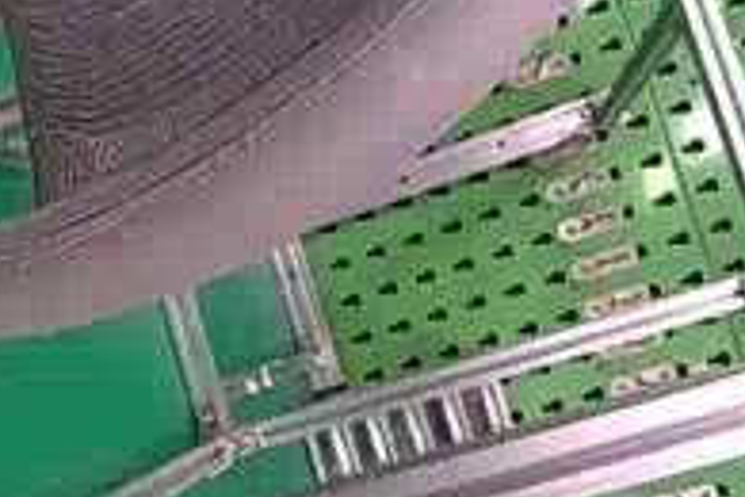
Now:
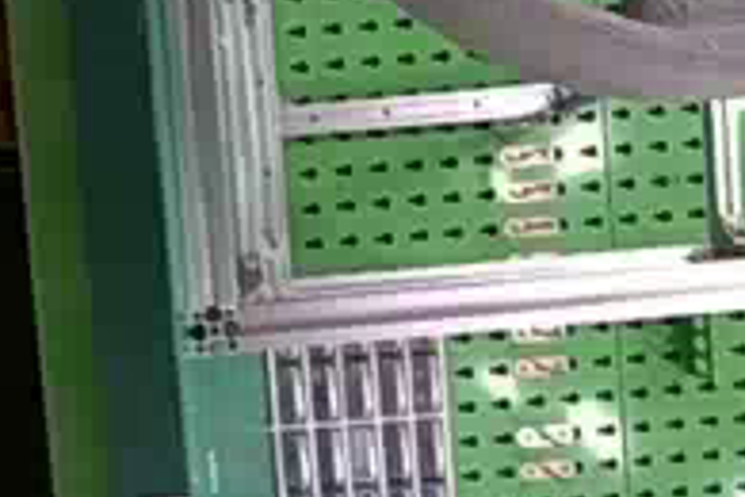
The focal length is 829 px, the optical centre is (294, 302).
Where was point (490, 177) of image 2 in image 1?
[544, 220]
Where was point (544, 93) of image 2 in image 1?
[574, 112]
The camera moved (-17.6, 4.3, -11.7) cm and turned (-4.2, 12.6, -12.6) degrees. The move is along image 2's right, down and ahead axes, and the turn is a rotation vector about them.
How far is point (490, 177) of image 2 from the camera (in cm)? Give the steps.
In image 1: (544, 220)
Lens distortion: small
With the camera's turn undone = (544, 220) rotated by (4.2, -12.6, 12.6) degrees = (375, 198)
Disparity in x = 375 − 490 = -115 px
Pixels from centre = 375 − 294 = 81 px
Depth = (focal length × move right − pixels from centre × move ahead) ÷ disparity = (829 × (-17.6) − 81 × (-11.7)) ÷ (-115) = (-14590.4 − (-947.7)) ÷ (-115) = -13642.7 ÷ (-115) = 118.6 cm
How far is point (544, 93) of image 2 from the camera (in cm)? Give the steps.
In image 1: (574, 112)
Lens distortion: small
With the camera's turn undone = (574, 112) rotated by (4.2, -12.6, 12.6) degrees = (426, 103)
Disparity in x = 426 − 544 = -118 px
Pixels from centre = 426 − 294 = 132 px
Depth = (focal length × move right − pixels from centre × move ahead) ÷ disparity = (829 × (-17.6) − 132 × (-11.7)) ÷ (-118) = (-14590.4 − (-1544.4)) ÷ (-118) = -13046 ÷ (-118) = 110.6 cm
